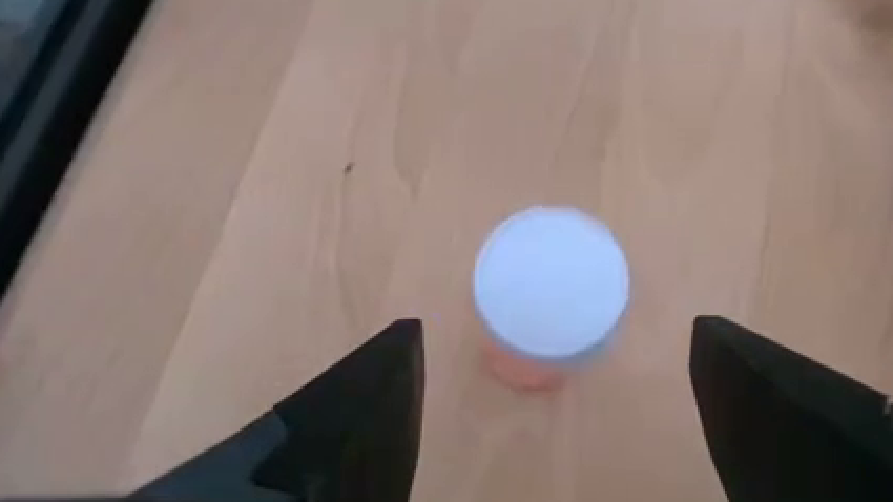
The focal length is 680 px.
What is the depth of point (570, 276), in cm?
11.6
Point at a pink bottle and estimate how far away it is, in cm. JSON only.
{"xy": [551, 293], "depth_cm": 11.5}
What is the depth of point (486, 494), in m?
0.162
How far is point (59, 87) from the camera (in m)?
0.196
